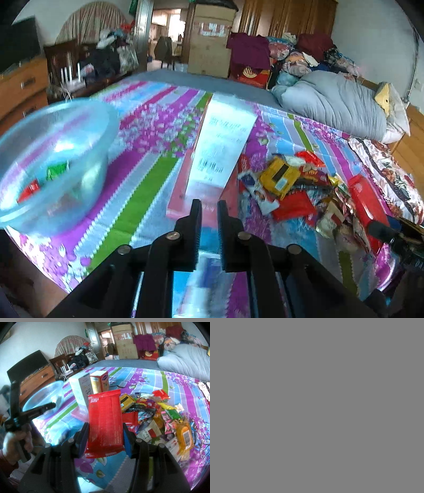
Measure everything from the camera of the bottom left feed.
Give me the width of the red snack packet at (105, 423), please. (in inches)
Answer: About 1.9 in across.
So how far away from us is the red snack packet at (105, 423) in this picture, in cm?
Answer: It's about 11.2 cm away.
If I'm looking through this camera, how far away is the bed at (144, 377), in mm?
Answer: 556 mm.
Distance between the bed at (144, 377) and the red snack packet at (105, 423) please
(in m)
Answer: Estimated: 0.604 m.
